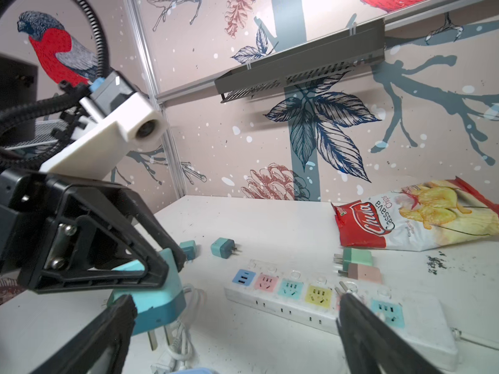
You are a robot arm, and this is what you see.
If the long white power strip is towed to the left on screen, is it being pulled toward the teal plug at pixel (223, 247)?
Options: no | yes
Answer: yes
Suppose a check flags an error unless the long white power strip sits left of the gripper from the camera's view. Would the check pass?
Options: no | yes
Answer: no
